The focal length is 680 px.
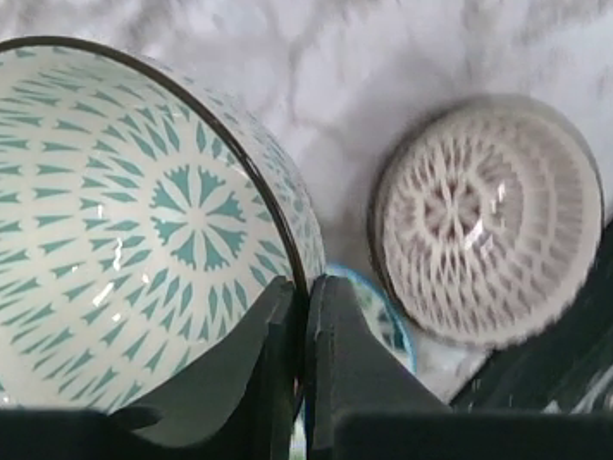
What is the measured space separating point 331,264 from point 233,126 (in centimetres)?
22.7

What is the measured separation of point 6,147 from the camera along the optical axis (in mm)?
169

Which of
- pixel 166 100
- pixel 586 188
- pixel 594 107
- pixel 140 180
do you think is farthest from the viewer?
pixel 594 107

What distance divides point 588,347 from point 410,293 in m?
0.152

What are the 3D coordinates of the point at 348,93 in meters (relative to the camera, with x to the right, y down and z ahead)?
(0.022, -0.072, 0.353)

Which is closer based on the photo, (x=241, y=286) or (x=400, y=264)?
(x=241, y=286)

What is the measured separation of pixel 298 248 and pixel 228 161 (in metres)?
0.041

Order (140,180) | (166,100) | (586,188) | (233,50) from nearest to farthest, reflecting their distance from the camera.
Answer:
(166,100) < (140,180) < (586,188) < (233,50)

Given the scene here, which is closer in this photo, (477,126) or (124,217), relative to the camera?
(124,217)

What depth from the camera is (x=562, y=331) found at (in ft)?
1.285

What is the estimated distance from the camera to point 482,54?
36.3cm

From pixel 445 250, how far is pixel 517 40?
0.126 meters

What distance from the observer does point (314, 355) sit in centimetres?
10.0

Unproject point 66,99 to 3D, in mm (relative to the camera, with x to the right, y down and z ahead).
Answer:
(-57, -31, 163)

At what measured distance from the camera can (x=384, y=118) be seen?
358 mm

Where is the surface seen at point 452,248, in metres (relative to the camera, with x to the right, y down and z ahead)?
(0.075, 0.010, 0.345)

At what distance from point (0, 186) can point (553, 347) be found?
0.322 metres

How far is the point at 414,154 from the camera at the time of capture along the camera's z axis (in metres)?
0.314

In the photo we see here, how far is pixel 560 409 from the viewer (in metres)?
0.396

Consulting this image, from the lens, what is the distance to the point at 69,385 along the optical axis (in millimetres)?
182

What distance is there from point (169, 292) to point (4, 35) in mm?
202

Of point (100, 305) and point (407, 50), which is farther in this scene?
point (407, 50)

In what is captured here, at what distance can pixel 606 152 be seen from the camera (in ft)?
1.256
